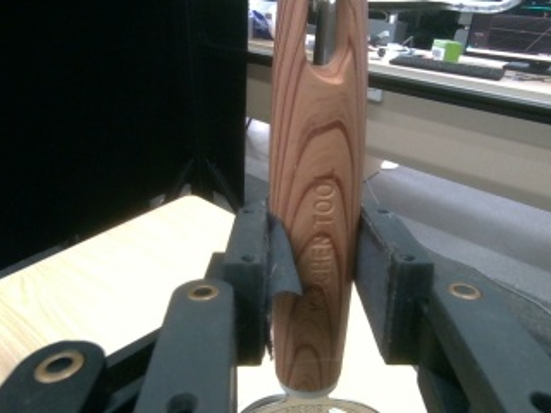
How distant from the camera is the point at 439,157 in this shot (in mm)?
1481

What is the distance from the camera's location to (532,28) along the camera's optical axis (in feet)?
4.72

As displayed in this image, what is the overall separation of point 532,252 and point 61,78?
74.47 inches

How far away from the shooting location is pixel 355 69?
0.275 feet

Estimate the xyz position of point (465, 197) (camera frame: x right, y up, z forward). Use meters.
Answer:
(1.015, 0.050, 1.982)

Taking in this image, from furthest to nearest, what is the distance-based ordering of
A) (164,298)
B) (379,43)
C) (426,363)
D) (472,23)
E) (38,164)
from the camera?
(379,43)
(472,23)
(38,164)
(164,298)
(426,363)

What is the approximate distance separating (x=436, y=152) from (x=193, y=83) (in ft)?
3.22

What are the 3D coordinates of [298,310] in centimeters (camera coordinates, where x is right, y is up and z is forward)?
(0.6, -2.9, 10.2)

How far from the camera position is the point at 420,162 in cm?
153.9

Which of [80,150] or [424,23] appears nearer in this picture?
[80,150]

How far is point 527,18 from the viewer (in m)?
1.44

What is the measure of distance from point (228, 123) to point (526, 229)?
4.798ft

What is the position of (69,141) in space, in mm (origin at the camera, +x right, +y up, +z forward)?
(-631, 198, 1148)

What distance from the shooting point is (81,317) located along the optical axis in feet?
1.61

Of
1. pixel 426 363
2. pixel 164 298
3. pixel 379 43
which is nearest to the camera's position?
pixel 426 363

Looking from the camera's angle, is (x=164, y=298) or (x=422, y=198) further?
(x=422, y=198)

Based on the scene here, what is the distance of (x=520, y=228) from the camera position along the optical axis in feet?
5.77

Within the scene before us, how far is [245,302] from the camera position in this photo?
0.246 feet

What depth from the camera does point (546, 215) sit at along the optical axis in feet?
6.09

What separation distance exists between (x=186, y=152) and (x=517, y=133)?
1235 mm

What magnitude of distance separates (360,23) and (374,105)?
1586mm

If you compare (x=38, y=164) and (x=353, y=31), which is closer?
(x=353, y=31)

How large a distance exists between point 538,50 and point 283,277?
1.83 meters
